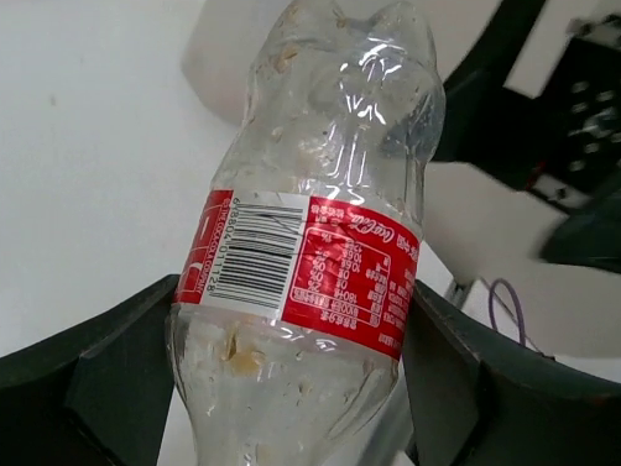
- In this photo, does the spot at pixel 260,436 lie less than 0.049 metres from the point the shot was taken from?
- no
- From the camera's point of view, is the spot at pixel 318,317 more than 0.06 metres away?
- yes
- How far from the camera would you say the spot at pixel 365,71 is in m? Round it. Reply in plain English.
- Close to 0.13 metres.
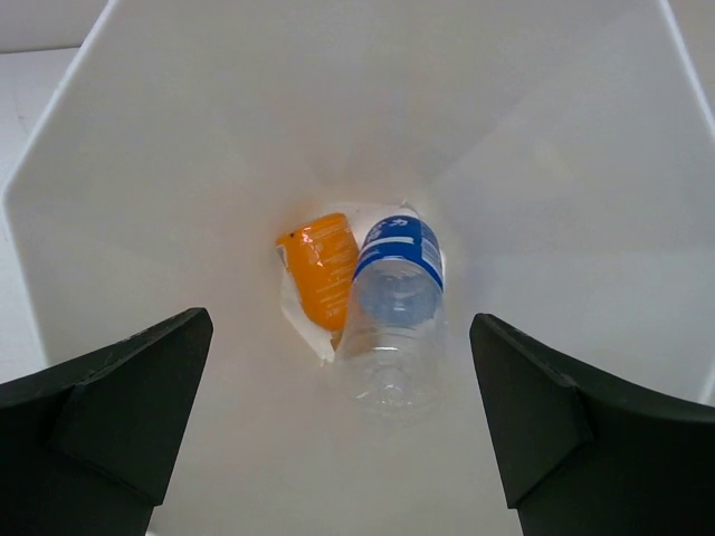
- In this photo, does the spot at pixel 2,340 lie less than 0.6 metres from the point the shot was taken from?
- yes
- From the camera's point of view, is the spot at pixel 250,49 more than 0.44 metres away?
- no
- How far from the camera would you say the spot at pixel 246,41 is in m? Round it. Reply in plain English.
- Close to 0.18 metres.
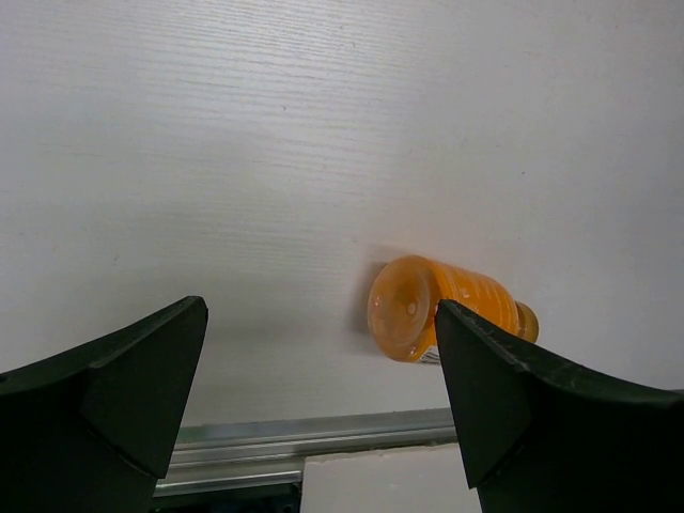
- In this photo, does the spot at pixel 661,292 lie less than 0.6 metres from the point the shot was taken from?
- yes
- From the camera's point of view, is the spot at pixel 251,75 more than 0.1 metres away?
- yes
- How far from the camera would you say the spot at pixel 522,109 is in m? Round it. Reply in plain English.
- Close to 0.28 metres.
